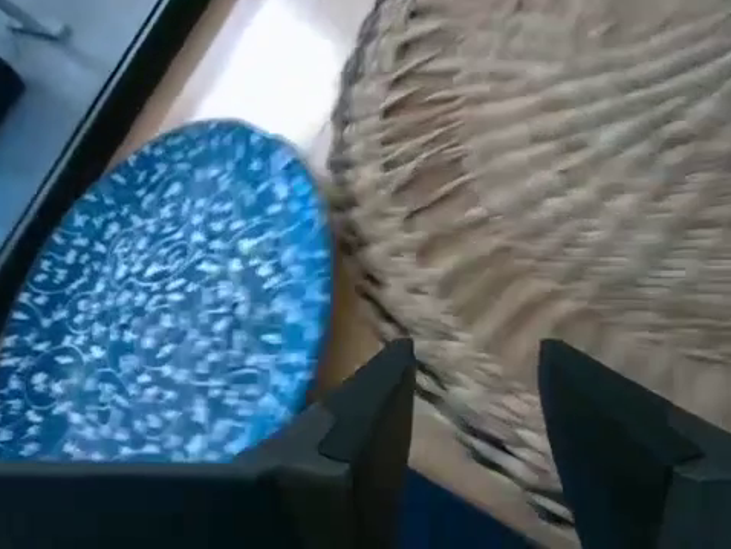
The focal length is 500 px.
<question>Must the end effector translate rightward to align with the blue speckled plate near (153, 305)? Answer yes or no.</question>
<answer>no</answer>
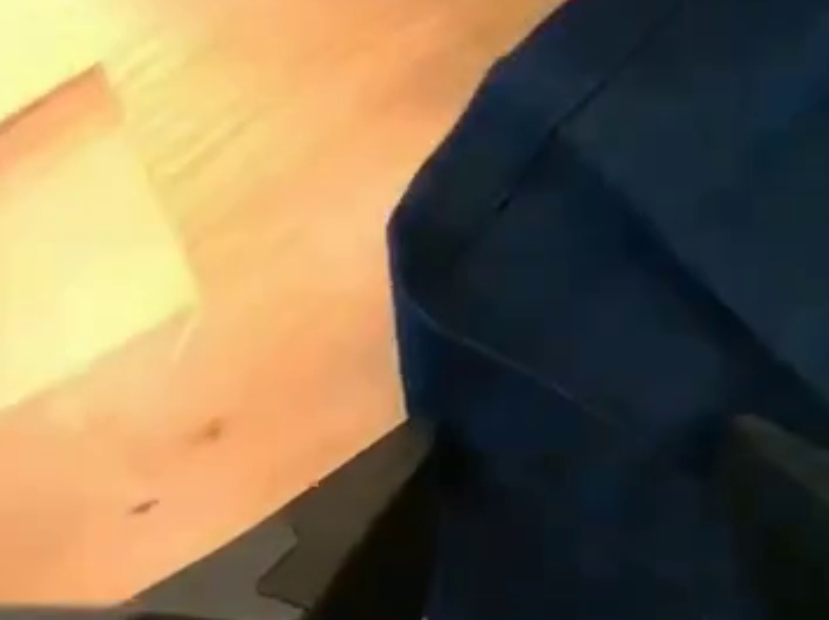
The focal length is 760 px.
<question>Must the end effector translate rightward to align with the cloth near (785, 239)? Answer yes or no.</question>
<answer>yes</answer>
